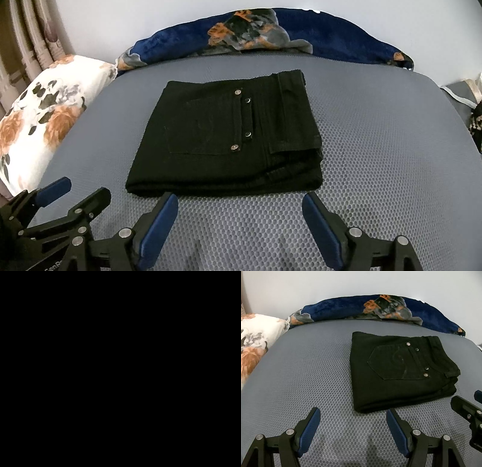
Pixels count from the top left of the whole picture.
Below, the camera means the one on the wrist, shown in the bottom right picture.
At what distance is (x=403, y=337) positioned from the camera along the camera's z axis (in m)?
0.295

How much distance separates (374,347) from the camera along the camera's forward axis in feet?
0.896

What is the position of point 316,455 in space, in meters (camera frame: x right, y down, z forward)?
(-0.067, 0.132, 0.126)

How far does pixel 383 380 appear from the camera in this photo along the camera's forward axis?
0.679 ft

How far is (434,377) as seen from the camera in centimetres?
19.9

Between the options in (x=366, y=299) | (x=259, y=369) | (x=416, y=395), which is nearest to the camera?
(x=416, y=395)

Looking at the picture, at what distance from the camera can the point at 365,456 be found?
0.132 metres

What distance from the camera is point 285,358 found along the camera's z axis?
305mm

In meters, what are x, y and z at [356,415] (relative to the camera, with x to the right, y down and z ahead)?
(-0.008, 0.078, 0.183)

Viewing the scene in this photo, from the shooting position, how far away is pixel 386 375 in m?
0.215

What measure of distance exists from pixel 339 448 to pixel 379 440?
63 mm

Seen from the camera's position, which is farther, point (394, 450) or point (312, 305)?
point (312, 305)

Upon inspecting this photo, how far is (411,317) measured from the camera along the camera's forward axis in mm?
451

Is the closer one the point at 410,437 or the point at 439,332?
the point at 410,437

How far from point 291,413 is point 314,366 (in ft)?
0.438

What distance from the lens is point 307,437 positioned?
0.067 m

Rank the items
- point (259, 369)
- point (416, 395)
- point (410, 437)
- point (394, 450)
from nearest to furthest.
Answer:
point (410, 437)
point (394, 450)
point (416, 395)
point (259, 369)

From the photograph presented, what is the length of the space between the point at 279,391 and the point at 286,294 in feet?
2.083

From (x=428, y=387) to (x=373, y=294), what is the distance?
47.3 centimetres

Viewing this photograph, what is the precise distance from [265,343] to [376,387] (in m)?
0.501

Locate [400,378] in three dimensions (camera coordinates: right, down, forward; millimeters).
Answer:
(74, 17, 208)

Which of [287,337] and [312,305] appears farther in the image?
[312,305]

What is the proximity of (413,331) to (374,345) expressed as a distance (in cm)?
25.8
